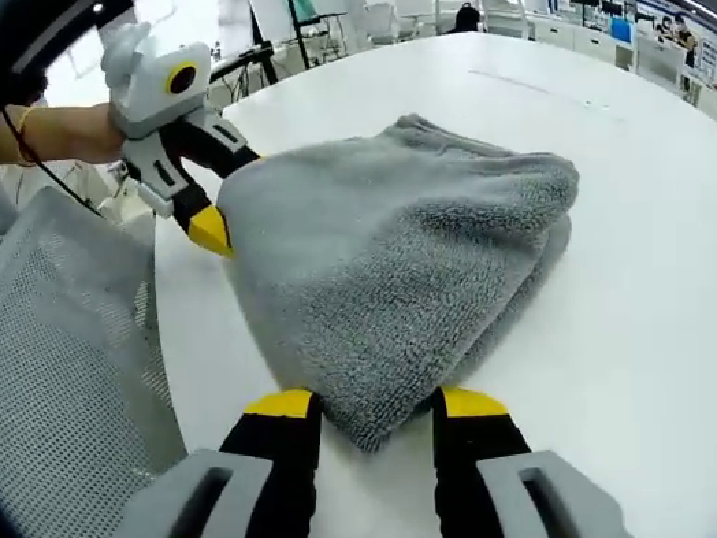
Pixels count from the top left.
Relative to the camera, the point at (153, 91) sits at a depth of 0.123 meters.
The distance from the camera to the point at (531, 260) is 0.115 meters.
From the viewpoint of this photo, the point at (500, 419) is 0.074 meters away.
For the point at (500, 178) versus the point at (148, 241), the deeper object is the point at (148, 241).
The real-world distance between the point at (500, 419) and the point at (500, 178) is approximately 0.108 meters.
The distance of the point at (153, 91) from the point at (375, 52) is about 0.769 meters.
